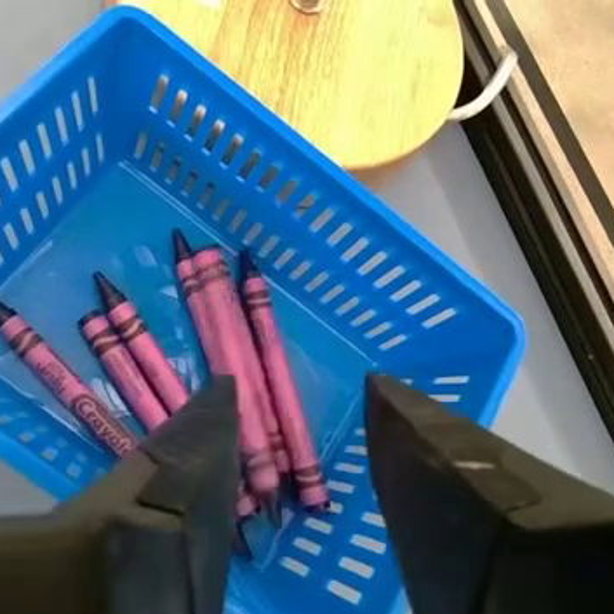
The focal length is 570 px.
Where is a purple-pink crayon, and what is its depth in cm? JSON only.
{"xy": [256, 293], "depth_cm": 19.2}
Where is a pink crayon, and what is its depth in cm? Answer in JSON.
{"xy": [44, 362], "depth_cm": 17.0}
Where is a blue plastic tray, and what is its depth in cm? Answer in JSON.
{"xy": [129, 150], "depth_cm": 19.7}
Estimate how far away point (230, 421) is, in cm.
8.6
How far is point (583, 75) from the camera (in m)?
1.595
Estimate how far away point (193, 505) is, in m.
0.063
